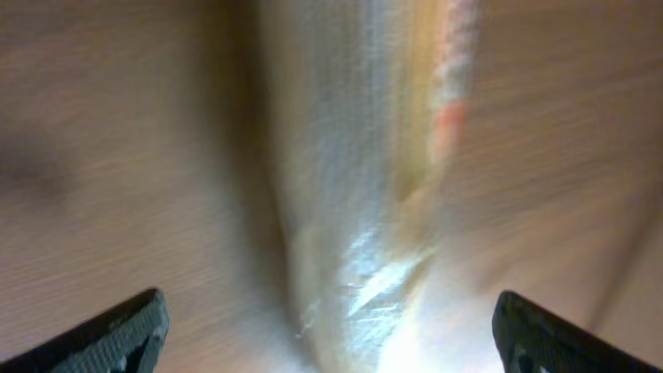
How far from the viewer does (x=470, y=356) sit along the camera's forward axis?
31.0cm

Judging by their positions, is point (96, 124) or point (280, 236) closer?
point (96, 124)

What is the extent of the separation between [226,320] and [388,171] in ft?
0.341

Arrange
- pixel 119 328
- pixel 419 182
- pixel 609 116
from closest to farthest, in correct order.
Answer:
pixel 119 328
pixel 419 182
pixel 609 116

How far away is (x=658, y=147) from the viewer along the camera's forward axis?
303mm

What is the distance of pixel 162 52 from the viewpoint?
100 mm

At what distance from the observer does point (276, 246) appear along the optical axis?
0.151 m

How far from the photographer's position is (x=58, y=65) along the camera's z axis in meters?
0.090

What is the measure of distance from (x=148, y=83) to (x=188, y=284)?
0.081 meters

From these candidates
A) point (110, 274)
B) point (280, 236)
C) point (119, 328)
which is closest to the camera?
point (119, 328)

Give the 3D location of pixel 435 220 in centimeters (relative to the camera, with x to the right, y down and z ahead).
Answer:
(6.3, 2.0, 19.7)

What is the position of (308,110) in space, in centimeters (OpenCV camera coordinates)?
(-0.8, -2.9, 13.0)

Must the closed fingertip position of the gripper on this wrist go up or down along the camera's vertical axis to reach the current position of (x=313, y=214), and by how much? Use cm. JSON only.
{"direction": "up", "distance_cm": 2.1}

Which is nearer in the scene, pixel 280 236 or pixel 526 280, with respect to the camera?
pixel 280 236

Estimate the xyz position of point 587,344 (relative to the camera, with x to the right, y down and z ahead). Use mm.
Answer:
(50, 31, 64)

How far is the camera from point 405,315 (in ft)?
0.742

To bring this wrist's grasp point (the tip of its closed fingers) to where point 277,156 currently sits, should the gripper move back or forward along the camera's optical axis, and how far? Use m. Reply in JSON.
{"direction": "forward", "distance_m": 0.037}

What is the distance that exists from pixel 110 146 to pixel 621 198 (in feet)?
1.329

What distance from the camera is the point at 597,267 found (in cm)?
36.8

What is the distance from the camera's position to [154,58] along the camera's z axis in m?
0.100

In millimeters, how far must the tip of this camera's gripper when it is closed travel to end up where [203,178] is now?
65

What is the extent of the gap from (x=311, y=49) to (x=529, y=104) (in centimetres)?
14.1

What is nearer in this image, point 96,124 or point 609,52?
point 96,124

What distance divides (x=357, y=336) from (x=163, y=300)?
146 millimetres

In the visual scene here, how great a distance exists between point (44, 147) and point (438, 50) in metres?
0.148

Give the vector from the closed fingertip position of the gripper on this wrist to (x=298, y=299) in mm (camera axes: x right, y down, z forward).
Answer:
(-15, 24, 78)

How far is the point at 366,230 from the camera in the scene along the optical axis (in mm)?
173
